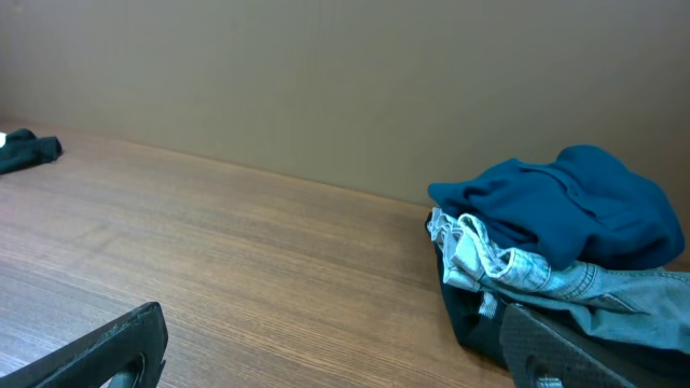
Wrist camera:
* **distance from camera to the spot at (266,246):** 18 in
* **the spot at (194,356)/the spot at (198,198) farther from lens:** the spot at (198,198)
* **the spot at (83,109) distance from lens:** 30 in
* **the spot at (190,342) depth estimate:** 12 in
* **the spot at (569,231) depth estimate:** 13 in
